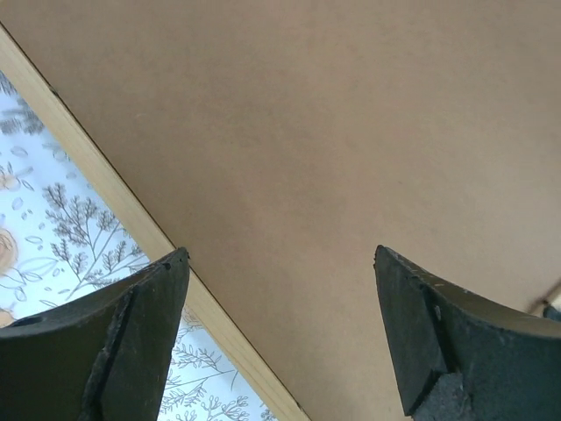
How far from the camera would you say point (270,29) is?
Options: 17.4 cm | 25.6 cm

25.6 cm

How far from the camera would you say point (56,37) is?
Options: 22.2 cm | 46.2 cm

22.2 cm

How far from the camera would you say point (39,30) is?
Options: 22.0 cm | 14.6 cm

22.0 cm

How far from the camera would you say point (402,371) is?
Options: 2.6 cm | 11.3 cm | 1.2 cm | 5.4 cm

11.3 cm

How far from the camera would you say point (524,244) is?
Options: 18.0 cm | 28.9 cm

28.9 cm

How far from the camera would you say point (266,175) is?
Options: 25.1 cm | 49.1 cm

25.1 cm

